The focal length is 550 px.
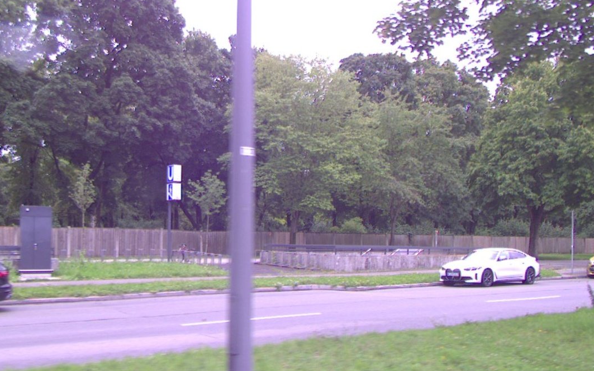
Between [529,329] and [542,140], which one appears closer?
[529,329]

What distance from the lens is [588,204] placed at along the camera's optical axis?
5197 cm

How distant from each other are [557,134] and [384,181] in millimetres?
15274

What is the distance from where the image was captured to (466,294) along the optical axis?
15.9 m

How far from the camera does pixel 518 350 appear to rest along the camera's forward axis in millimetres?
6690

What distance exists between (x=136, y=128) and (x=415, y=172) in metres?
18.3

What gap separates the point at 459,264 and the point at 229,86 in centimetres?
1968

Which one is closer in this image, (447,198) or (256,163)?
(256,163)

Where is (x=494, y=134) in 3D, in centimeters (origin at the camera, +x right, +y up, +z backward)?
(1331, 324, -4074)

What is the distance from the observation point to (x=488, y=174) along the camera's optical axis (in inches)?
1591

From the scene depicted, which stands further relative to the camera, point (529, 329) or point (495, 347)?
point (529, 329)

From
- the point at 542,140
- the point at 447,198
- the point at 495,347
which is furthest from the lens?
the point at 447,198

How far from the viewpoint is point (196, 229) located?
37.3m

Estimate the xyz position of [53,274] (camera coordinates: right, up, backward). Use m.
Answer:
(-8.05, -2.78, -17.16)

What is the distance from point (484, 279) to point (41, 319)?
1740 cm

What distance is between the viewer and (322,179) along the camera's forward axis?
37.7 metres

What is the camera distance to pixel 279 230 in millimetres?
41956

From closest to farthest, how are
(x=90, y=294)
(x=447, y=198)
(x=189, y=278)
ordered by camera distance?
(x=90, y=294) < (x=189, y=278) < (x=447, y=198)

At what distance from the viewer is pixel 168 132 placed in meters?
35.7

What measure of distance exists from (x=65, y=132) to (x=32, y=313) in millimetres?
24952

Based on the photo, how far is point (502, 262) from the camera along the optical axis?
75.8 feet

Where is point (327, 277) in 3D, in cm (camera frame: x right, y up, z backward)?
(108, -324, -2030)

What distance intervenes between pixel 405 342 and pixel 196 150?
38.4 metres
